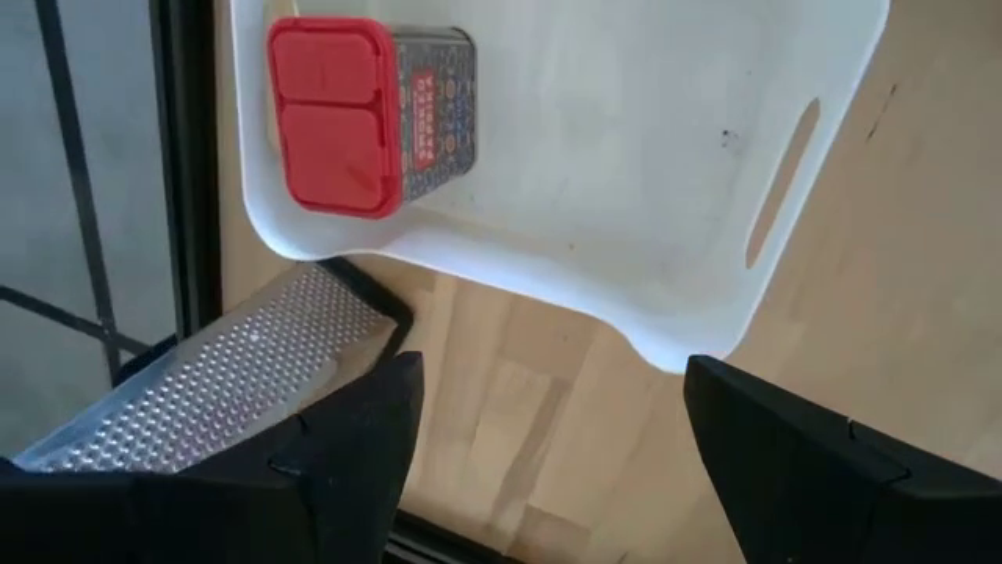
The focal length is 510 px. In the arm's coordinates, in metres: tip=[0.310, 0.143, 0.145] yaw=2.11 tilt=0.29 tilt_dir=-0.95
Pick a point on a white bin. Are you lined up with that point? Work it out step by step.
White bin: at (628, 173)
Spot straight below the gripper: (616, 216)
Error right in the image ≈ 0.003 m
Error up in the image ≈ 0.021 m
Image right, in the arm's axes = (cos(yaw), sin(yaw)) = (cos(2.11), sin(2.11)) = (-0.513, 0.858)
Image up, in the arm's axes = (-sin(yaw), cos(yaw)) = (-0.858, -0.513)
Move = error right × image right + error up × image up = 0.003 × (-0.513, 0.858) + 0.021 × (-0.858, -0.513) = (-0.020, -0.008) m
Target = tip + move = (0.310, 0.143) + (-0.020, -0.008) = (0.290, 0.135) m
Distance to move = √((-0.020)² + (-0.008)²) = 0.022 m
Lined up (within 0.02 m)? 0.022 ≥ 0.02, so no
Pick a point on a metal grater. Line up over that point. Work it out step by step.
Metal grater: at (205, 390)
Spot straight below the gripper: (616, 216)
Error right in the image ≈ -0.151 m
Error up in the image ≈ -0.055 m
Image right, in the arm's axes = (cos(yaw), sin(yaw)) = (cos(2.11), sin(2.11)) = (-0.513, 0.858)
Image up, in the arm's axes = (-sin(yaw), cos(yaw)) = (-0.858, -0.513)
Move = error right × image right + error up × image up = -0.151 × (-0.513, 0.858) + (-0.055) × (-0.858, -0.513) = (0.125, -0.101) m
Target = tip + move = (0.310, 0.143) + (0.125, -0.101) = (0.435, 0.042) m
Distance to move = √(0.125² + (-0.101)²) = 0.161 m
Lined up to begin with (within 0.02 m)? 0.161 ≥ 0.02, so no
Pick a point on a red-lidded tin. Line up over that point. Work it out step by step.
Red-lidded tin: at (368, 115)
Spot straight below the gripper: (616, 216)
Error right in the image ≈ -0.077 m
Error up in the image ≈ 0.051 m
Image right, in the arm's axes = (cos(yaw), sin(yaw)) = (cos(2.11), sin(2.11)) = (-0.513, 0.858)
Image up, in the arm's axes = (-sin(yaw), cos(yaw)) = (-0.858, -0.513)
Move = error right × image right + error up × image up = -0.077 × (-0.513, 0.858) + 0.051 × (-0.858, -0.513) = (-0.004, -0.092) m
Target = tip + move = (0.310, 0.143) + (-0.004, -0.092) = (0.306, 0.051) m
Distance to move = √((-0.004)² + (-0.092)²) = 0.092 m
Lined up to begin with (within 0.02 m)? 0.092 ≥ 0.02, so no
